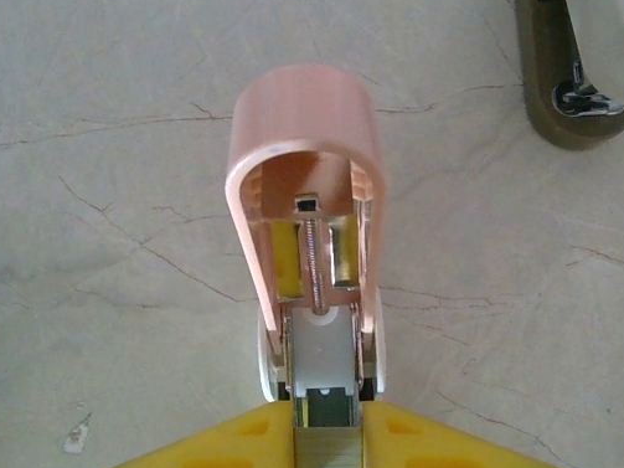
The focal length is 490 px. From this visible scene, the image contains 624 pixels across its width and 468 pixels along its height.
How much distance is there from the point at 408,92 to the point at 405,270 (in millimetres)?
49

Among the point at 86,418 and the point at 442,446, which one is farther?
the point at 86,418

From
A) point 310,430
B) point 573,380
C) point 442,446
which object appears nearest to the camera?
point 442,446

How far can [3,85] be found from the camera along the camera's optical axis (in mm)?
140

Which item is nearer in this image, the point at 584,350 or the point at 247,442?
the point at 247,442

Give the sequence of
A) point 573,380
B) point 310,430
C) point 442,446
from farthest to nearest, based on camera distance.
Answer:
1. point 573,380
2. point 310,430
3. point 442,446

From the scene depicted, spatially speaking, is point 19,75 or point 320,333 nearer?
point 320,333

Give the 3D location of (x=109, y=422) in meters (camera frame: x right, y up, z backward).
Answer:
(-0.053, -0.049, -0.126)

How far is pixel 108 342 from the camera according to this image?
129 millimetres

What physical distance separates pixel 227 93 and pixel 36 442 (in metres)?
0.11

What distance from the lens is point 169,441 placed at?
0.12m

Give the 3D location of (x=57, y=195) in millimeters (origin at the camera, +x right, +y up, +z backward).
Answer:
(-70, 11, -135)

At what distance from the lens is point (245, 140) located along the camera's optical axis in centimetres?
6.4

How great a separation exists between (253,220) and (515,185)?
3.38 inches

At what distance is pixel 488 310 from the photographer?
0.13m

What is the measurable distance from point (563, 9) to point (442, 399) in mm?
105

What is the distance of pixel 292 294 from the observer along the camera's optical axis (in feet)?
0.31

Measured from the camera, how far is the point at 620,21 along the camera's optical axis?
9.4cm

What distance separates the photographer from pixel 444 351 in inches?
4.93

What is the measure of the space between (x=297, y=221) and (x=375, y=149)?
22 mm

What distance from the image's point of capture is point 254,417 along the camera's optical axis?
0.268 feet

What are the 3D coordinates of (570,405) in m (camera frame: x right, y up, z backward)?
(0.066, -0.044, -0.122)

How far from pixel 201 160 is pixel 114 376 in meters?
0.06
